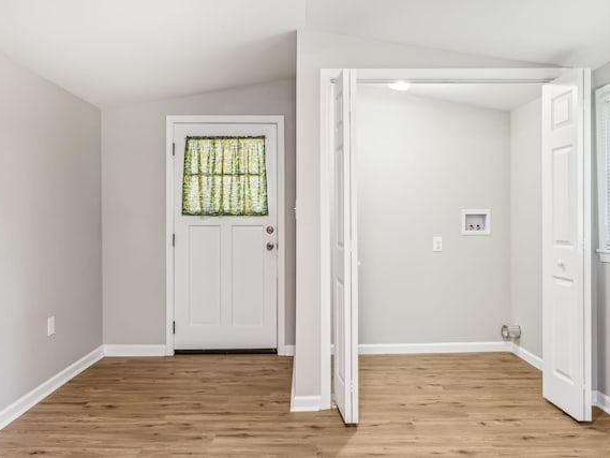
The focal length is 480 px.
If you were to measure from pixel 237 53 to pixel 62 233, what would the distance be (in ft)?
5.84

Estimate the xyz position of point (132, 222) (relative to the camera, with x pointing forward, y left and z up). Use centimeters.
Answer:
(418, 149, 6)

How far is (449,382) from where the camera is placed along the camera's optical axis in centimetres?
346

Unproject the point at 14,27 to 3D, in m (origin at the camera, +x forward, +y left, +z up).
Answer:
(2.47, 1.48, 1.03)

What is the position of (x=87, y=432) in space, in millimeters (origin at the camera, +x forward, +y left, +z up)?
(2669, 1200, -1124)

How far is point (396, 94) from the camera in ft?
14.0

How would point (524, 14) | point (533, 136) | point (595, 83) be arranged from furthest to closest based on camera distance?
point (533, 136) > point (595, 83) > point (524, 14)

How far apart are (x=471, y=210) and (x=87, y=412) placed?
3.36 meters

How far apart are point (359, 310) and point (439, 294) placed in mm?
735

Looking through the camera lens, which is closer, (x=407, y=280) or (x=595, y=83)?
(x=595, y=83)

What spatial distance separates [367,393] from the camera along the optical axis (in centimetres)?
325

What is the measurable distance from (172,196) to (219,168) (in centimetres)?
47

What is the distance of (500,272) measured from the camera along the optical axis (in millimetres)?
4287

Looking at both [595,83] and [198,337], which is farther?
[198,337]

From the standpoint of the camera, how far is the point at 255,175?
421 cm

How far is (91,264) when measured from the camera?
3938 mm

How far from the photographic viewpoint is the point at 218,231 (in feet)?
13.8

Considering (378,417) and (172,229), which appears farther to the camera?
(172,229)

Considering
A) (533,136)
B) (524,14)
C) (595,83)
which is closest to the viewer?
(524,14)

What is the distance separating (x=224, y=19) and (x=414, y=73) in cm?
118

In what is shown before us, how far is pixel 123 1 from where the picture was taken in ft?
7.75

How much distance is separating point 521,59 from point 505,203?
162cm

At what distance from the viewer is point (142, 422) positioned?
2.81 m
